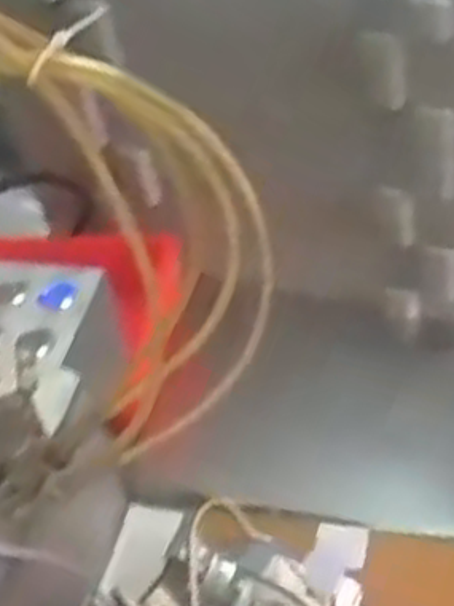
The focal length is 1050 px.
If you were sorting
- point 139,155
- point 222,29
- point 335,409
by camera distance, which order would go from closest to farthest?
1. point 222,29
2. point 139,155
3. point 335,409

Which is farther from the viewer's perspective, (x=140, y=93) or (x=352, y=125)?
(x=352, y=125)

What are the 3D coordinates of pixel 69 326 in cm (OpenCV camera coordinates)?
(-8.7, 1.3, 59.8)

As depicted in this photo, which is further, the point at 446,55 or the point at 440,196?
the point at 440,196

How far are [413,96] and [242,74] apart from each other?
0.373 ft

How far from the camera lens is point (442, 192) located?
68.8 cm

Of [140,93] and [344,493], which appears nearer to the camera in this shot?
[140,93]

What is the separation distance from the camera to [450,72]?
59.9 centimetres

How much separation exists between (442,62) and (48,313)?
266 millimetres

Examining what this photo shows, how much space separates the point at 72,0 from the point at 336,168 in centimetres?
20.3

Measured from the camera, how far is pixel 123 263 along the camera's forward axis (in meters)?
0.806

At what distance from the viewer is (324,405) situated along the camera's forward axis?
0.868 meters

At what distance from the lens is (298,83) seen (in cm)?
65.3

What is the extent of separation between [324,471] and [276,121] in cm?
34.3

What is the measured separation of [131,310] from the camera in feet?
2.714

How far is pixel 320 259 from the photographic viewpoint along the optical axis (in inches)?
29.70

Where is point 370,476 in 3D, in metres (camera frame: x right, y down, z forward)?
(0.123, 0.149, 0.900)

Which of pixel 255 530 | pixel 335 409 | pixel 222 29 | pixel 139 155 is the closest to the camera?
pixel 255 530

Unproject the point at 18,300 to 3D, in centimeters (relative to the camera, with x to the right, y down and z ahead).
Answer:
(-11.9, -0.2, 62.1)

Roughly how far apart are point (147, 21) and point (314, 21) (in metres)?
0.117

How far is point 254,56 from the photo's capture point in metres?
0.656

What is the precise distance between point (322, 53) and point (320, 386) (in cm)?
31.7

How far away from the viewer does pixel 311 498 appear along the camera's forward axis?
2.975 ft
